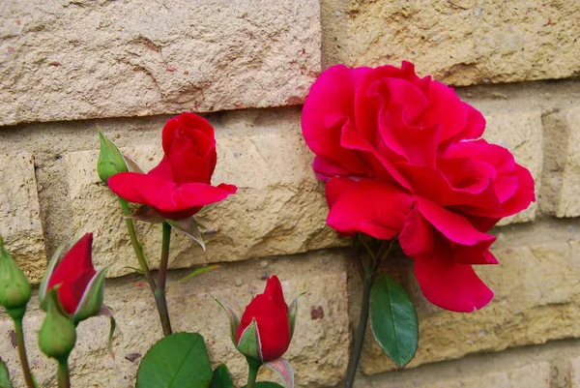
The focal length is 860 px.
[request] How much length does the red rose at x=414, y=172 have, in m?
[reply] 0.123 metres
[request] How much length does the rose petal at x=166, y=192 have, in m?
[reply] 0.051 metres
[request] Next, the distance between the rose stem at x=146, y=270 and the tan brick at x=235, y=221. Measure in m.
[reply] 0.052 metres
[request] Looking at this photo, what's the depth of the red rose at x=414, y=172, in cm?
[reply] 36.6 centimetres
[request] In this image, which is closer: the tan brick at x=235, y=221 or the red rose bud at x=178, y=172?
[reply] The red rose bud
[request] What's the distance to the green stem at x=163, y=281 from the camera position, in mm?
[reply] 387 millimetres
